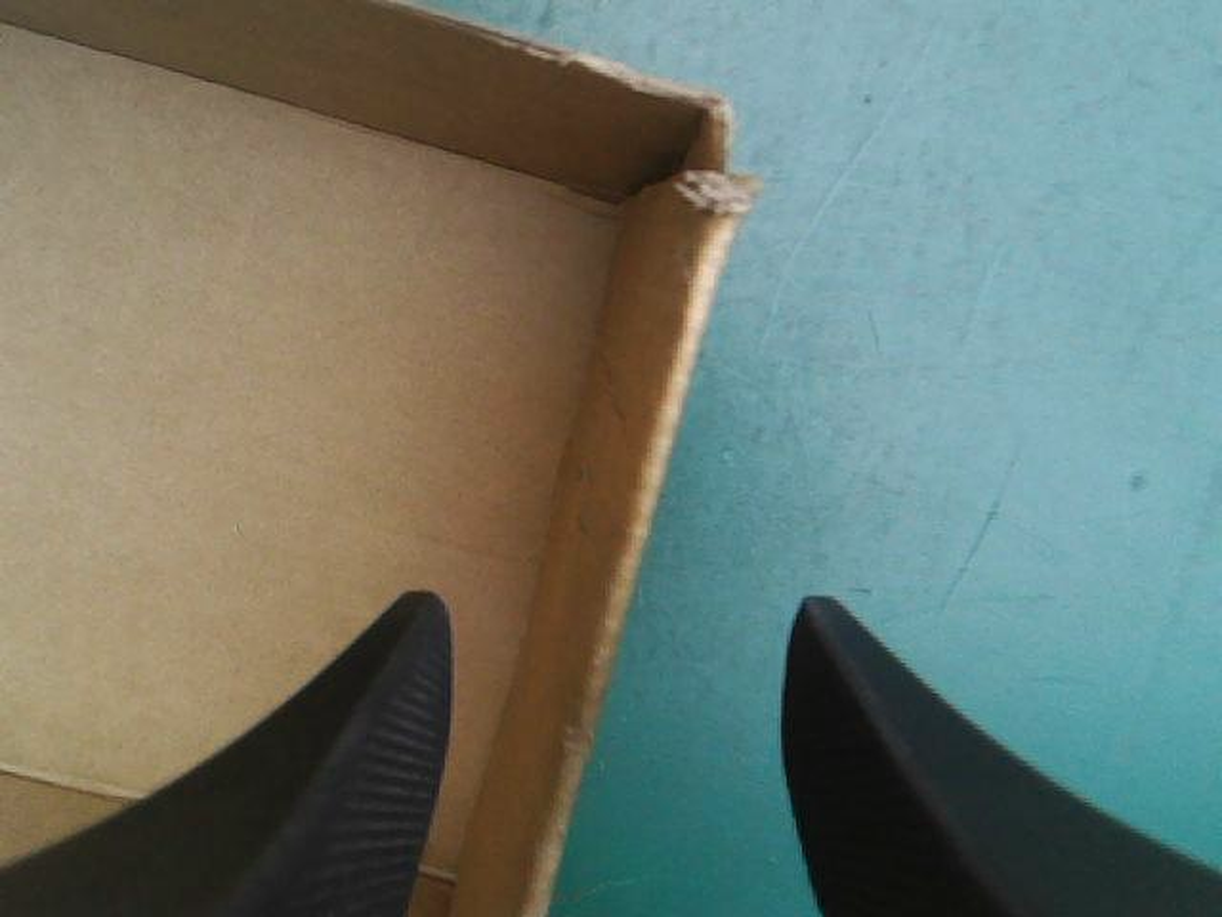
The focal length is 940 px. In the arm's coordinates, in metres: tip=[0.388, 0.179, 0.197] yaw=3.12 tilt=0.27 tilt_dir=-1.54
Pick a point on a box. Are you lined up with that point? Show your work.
Box: at (358, 268)
Going straight down, the gripper lands at: (619, 650)
Gap right in the picture: about -0.062 m
Gap up in the picture: about 0.056 m
Picture right, in the arm's axes = (cos(yaw), sin(yaw)) = (cos(3.12), sin(3.12)) = (-1.000, 0.022)
Picture up, in the arm's axes = (-sin(yaw), cos(yaw)) = (-0.022, -1.000)
Move = gap right * picture right + gap up * picture up = -0.062 * (-1.000, 0.022) + 0.056 * (-0.022, -1.000) = (0.061, -0.057) m
Target = tip + move = (0.388, 0.179) + (0.061, -0.057) = (0.449, 0.122) m
Length of the move = sqrt(0.061^2 + (-0.057)^2) = 0.083 m
Lined up (within 0.02 m)? 0.083 >= 0.02, so no
